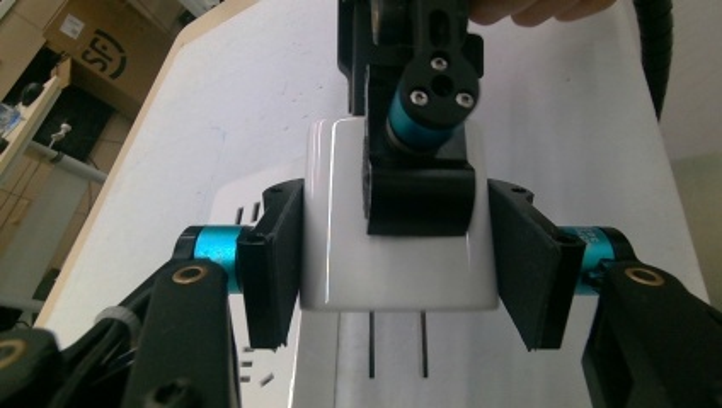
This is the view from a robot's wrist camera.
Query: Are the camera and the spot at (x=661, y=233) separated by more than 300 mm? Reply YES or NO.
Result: NO
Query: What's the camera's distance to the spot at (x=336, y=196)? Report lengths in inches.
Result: 3.2 in
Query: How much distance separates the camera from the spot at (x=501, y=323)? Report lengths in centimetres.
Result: 15.0 cm
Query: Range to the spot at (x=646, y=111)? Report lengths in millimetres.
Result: 157 mm
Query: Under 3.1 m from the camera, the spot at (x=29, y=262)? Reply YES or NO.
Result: YES
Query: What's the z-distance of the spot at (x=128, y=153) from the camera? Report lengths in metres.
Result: 0.458 m
